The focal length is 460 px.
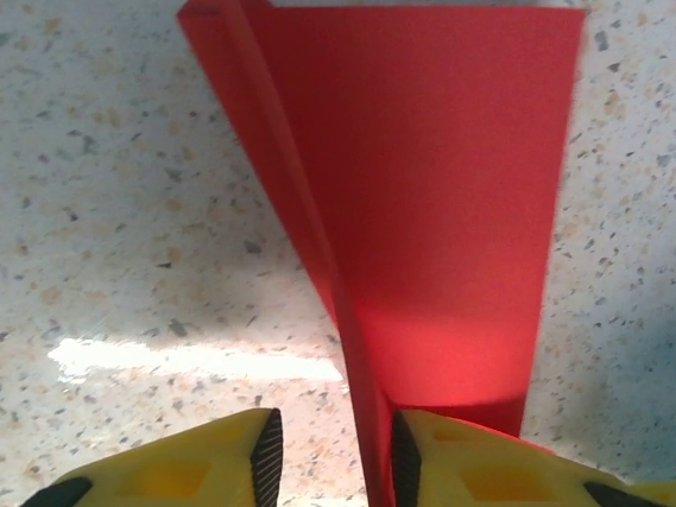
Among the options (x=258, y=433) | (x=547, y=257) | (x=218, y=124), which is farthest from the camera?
(x=547, y=257)

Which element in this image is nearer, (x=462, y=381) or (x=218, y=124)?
(x=218, y=124)

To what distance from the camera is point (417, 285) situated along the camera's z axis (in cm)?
11.8

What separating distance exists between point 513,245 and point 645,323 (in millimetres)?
65

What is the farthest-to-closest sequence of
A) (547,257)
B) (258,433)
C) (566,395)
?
(566,395)
(547,257)
(258,433)

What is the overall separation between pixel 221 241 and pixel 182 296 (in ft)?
0.053

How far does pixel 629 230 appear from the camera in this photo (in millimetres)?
135

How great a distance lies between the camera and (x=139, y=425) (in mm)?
115

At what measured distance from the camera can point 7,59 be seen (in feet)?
0.278

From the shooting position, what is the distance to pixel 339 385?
12.6 cm

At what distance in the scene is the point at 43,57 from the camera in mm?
86

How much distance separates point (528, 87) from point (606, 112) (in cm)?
2.8

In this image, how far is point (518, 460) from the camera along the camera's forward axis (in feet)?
0.226

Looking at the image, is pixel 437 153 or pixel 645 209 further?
pixel 645 209

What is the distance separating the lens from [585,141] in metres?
0.122

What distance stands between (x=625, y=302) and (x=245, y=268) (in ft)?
0.383

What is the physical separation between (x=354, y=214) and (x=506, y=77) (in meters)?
0.046

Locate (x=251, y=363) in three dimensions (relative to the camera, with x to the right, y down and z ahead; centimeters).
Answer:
(-2.2, 2.8, 11.7)

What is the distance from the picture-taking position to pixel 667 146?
0.423 ft

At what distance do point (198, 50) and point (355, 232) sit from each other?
5.1cm

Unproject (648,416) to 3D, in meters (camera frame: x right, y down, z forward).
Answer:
(0.110, 0.058, 0.164)

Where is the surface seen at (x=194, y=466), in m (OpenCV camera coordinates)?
(-0.022, 0.032, 0.069)

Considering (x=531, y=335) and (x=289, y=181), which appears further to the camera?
(x=531, y=335)
